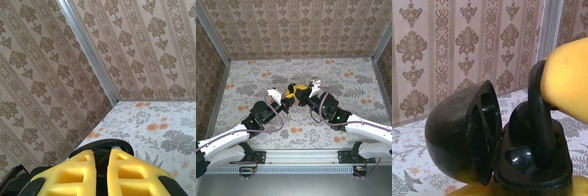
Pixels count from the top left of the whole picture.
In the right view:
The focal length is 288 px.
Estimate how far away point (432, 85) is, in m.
0.689
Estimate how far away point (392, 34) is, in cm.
57.7
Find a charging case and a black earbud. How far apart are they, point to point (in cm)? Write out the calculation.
Charging case: pixel (532, 194), depth ≈ 6.4 cm
Black earbud: pixel (541, 113), depth ≈ 8.0 cm
Gap in the image plane ≈ 1.7 cm
Depth gap = 8.0 − 6.4 = 1.6 cm
Straight-line distance = √(gap in the image plane² + depth gap²) = √(1.7² + 1.6²) = 2.3 cm
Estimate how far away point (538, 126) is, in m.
0.079
